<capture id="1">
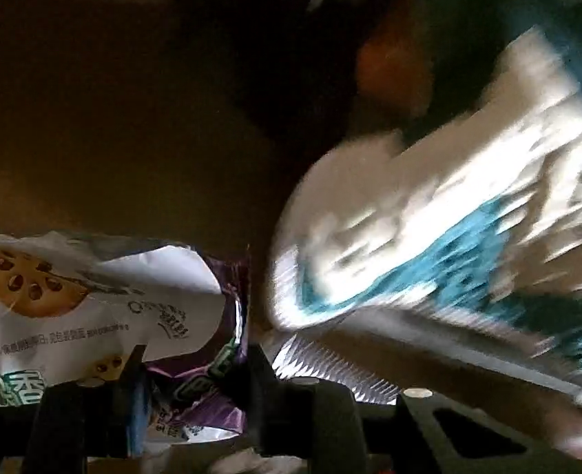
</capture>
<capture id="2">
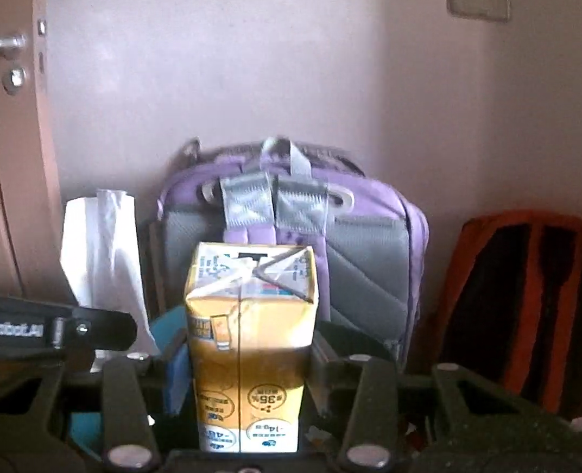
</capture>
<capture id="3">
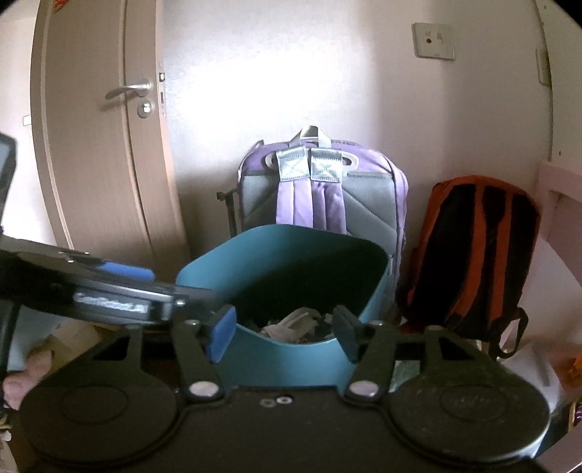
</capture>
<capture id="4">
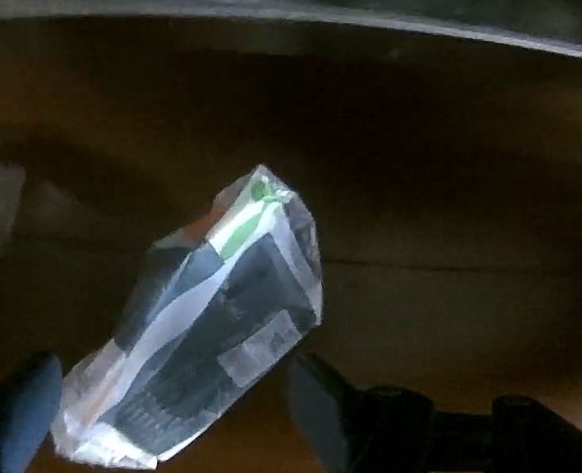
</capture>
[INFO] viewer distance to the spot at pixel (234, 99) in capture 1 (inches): 26
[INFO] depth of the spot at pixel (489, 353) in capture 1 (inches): 20
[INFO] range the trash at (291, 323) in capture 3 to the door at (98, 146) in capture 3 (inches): 33
